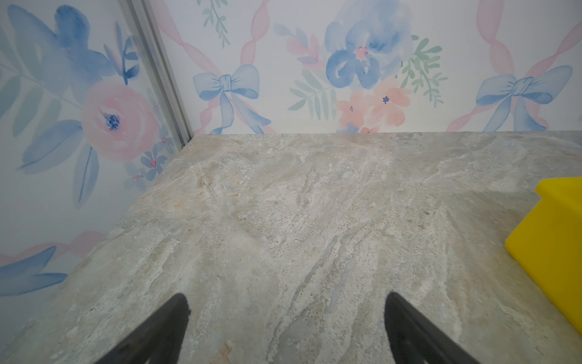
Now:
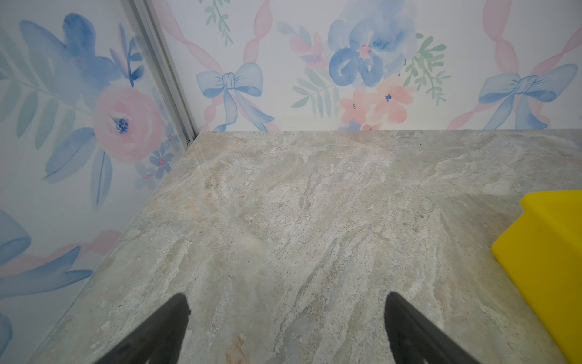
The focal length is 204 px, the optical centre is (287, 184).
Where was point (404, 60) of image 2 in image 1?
[400, 62]
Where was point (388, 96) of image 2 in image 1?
[386, 99]
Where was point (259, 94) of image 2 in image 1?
[256, 96]
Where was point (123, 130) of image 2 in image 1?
[113, 127]
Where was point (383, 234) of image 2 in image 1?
[387, 231]
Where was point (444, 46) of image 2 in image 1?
[439, 48]
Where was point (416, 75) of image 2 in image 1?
[412, 77]
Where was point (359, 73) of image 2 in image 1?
[356, 75]
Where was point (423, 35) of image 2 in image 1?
[418, 37]
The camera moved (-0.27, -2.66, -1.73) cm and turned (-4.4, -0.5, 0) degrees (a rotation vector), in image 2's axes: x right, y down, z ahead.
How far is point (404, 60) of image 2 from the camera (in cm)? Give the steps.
Match in image 1: (400, 62)
Lens distortion: small, but non-square pixels can throw off triangulation
Depth ≈ 37.5 cm
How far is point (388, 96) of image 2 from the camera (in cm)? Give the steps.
Match in image 1: (386, 99)
Lens distortion: small, but non-square pixels can throw off triangulation
Depth ≈ 41.5 cm
